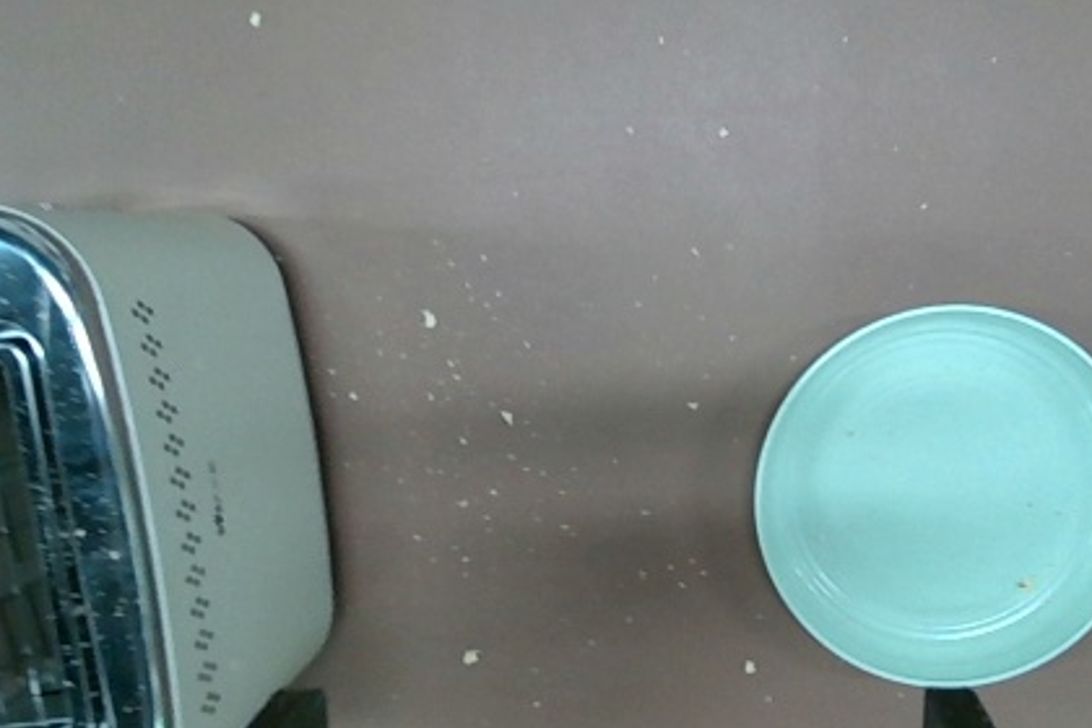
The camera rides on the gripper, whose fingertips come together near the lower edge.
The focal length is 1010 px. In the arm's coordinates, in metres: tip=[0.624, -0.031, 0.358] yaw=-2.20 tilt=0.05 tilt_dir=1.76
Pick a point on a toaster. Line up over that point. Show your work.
Toaster: at (92, 557)
Going straight down, the gripper lands at: (697, 359)
Error right in the picture ~ -0.210 m
Error up in the picture ~ -0.039 m
Picture right, in the arm's axes = (cos(yaw), sin(yaw)) = (cos(-2.20), sin(-2.20)) = (-0.589, -0.808)
Picture up, in the arm's axes = (-sin(yaw), cos(yaw)) = (0.808, -0.589)
Move = error right * picture right + error up * picture up = -0.210 * (-0.589, -0.808) + (-0.039) * (0.808, -0.589) = (0.092, 0.193) m
Goal = tip + move = (0.624, -0.031) + (0.092, 0.193) = (0.716, 0.162) m
Distance to move = sqrt(0.092**2 + 0.193**2) = 0.214 m
Already lined up (within 0.02 m)? 0.214 >= 0.02, so no
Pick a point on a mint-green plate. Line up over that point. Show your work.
Mint-green plate: at (952, 466)
Going straight down, the gripper lands at: (697, 359)
Error right in the picture ~ 0.133 m
Error up in the picture ~ -0.058 m
Picture right, in the arm's axes = (cos(yaw), sin(yaw)) = (cos(-2.20), sin(-2.20)) = (-0.589, -0.808)
Picture up, in the arm's axes = (-sin(yaw), cos(yaw)) = (0.808, -0.589)
Move = error right * picture right + error up * picture up = 0.133 * (-0.589, -0.808) + (-0.058) * (0.808, -0.589) = (-0.125, -0.073) m
Goal = tip + move = (0.624, -0.031) + (-0.125, -0.073) = (0.499, -0.104) m
Distance to move = sqrt((-0.125)**2 + (-0.073)**2) = 0.145 m
Already lined up (within 0.02 m)? 0.145 >= 0.02, so no
